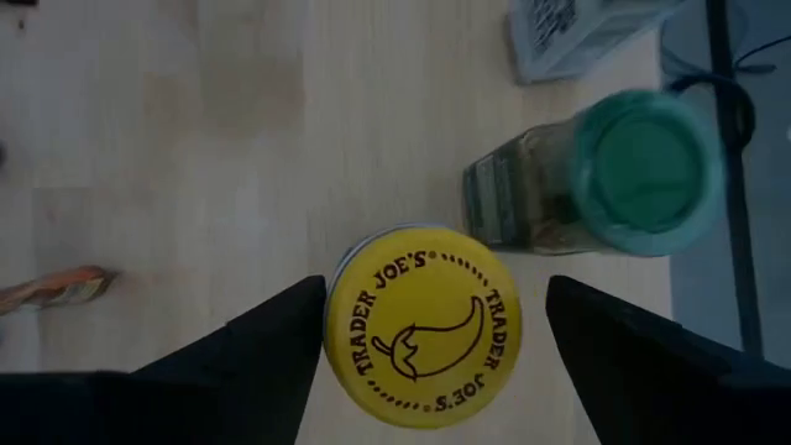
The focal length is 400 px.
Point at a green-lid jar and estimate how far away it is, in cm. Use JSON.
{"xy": [643, 162], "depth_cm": 10.8}
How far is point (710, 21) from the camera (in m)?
1.189
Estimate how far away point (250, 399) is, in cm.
6.4
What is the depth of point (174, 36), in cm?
33.2
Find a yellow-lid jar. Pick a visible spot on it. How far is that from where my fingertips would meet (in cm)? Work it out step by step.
Where the fingertips would meet: at (438, 293), depth ≈ 10.9 cm
Yellow-lid jar: at (423, 324), depth ≈ 9.3 cm
Ahead = object depth − fingertip depth = 9.3 − 10.9 = -1.6 cm
Right of the fingertips ≈ -0.5 cm
Down from the fingertips ≈ 0.5 cm
Total distance = √(ahead² + right² + down²) = √((-1.6)² + (-0.5)² + 0.5²) = 1.7 cm
